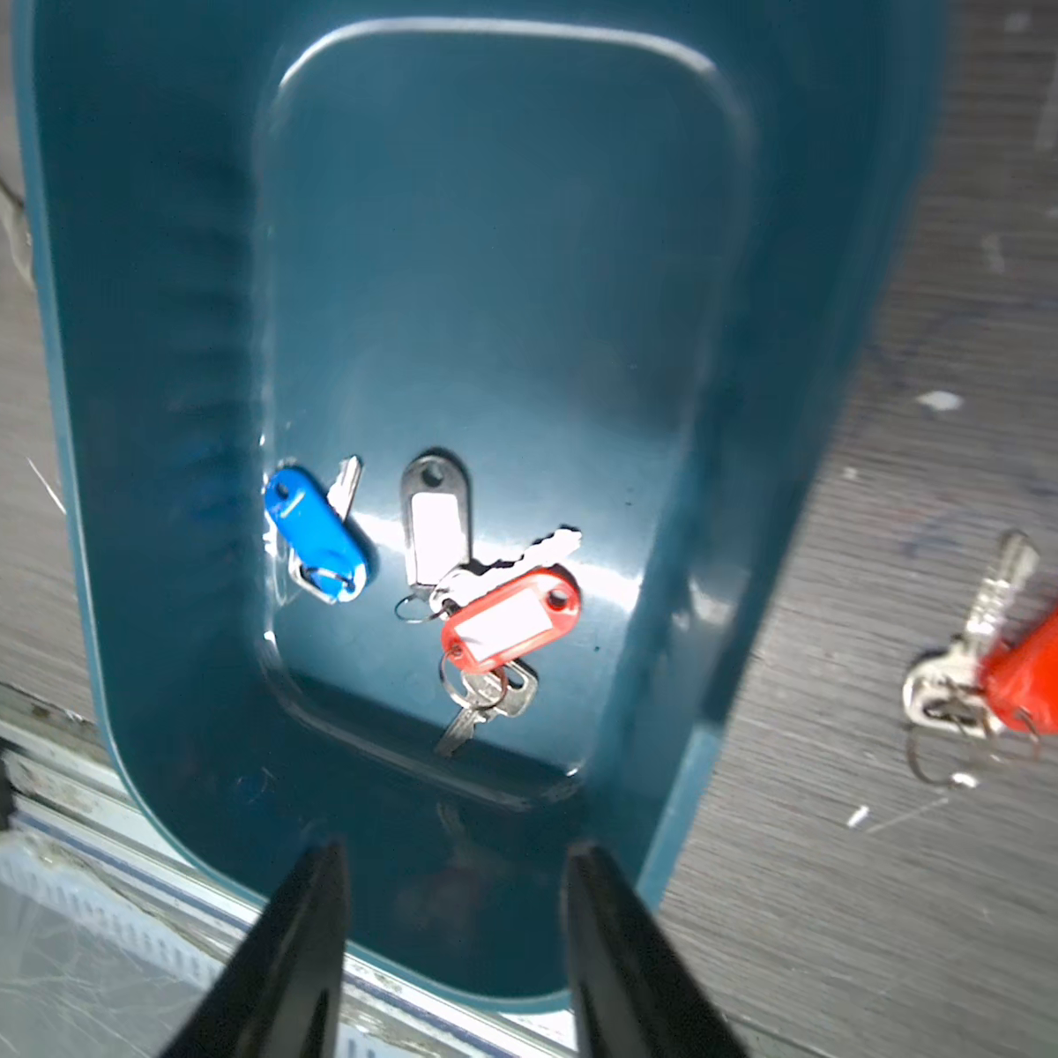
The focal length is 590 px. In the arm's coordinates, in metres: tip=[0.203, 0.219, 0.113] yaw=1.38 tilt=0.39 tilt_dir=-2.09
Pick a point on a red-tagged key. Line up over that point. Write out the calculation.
Red-tagged key: at (517, 619)
Where the gripper would land: (597, 600)
Error right in the picture: about -0.024 m
Error up in the picture: about -0.009 m
Picture right, in the arm's axes = (cos(yaw), sin(yaw)) = (cos(1.38), sin(1.38)) = (0.190, 0.982)
Picture up, in the arm's axes = (-sin(yaw), cos(yaw)) = (-0.982, 0.190)
Move = error right * picture right + error up * picture up = -0.024 * (0.190, 0.982) + (-0.009) * (-0.982, 0.190) = (0.004, -0.025) m
New position = tip + move = (0.203, 0.219) + (0.004, -0.025) = (0.207, 0.194) m
Length of the move = sqrt(0.004^2 + (-0.025)^2) = 0.025 m
Lined up to begin with (within 0.02 m)? 0.025 >= 0.02, so no
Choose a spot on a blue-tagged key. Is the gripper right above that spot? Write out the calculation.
Blue-tagged key: at (329, 563)
Where the gripper would land: (597, 600)
Error right in the picture: about -0.090 m
Error up in the picture: about 0.001 m
Picture right, in the arm's axes = (cos(yaw), sin(yaw)) = (cos(1.38), sin(1.38)) = (0.190, 0.982)
Picture up, in the arm's axes = (-sin(yaw), cos(yaw)) = (-0.982, 0.190)
Move = error right * picture right + error up * picture up = -0.090 * (0.190, 0.982) + 0.001 * (-0.982, 0.190) = (-0.018, -0.088) m
New position = tip + move = (0.203, 0.219) + (-0.018, -0.088) = (0.185, 0.131) m
Length of the move = sqrt((-0.018)^2 + (-0.088)^2) = 0.090 m
Lined up (within 0.02 m)? 0.090 >= 0.02, so no
